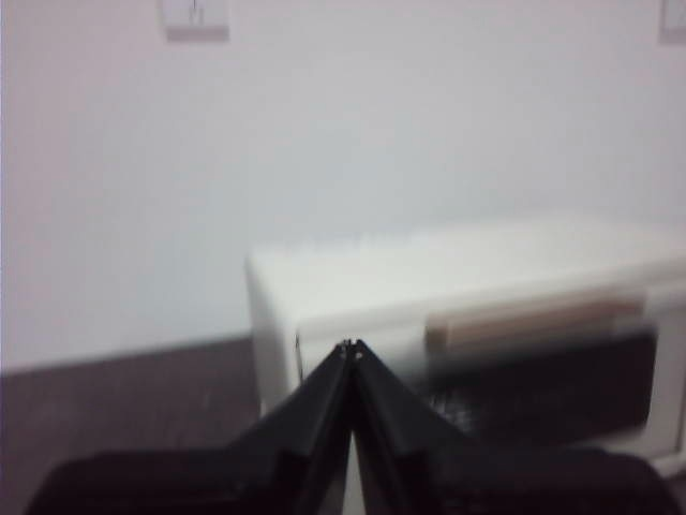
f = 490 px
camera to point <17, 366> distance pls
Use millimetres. ~679 mm
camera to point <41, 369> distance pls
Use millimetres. ~671 mm
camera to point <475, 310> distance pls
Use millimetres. ~294 mm
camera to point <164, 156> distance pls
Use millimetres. ~670 mm
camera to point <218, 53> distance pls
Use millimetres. ~656 mm
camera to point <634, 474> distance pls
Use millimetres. ~53 mm
